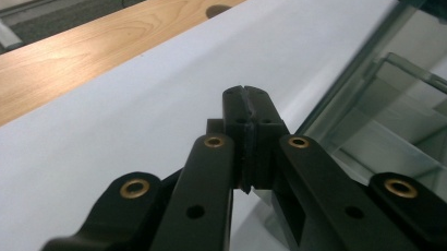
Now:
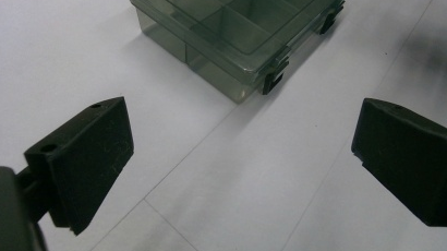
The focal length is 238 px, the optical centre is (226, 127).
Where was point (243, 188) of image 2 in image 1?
out of view
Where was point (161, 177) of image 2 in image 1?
out of view
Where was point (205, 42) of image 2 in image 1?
out of view
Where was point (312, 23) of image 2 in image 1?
out of view
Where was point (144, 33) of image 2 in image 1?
[254, 218]
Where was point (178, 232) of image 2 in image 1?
out of view
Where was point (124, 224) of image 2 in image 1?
out of view
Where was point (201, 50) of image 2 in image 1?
out of view
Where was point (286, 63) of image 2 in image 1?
out of view
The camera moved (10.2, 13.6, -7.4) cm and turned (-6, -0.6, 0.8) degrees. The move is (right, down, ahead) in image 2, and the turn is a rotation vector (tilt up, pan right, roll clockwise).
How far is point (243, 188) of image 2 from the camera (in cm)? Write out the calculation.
Same point in image 1: out of view, so can't triangulate
Depth by eye ≈ 17.5 cm
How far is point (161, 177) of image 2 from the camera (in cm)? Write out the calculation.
Same point in image 1: out of view, so can't triangulate
Depth by eye ≈ 17.0 cm
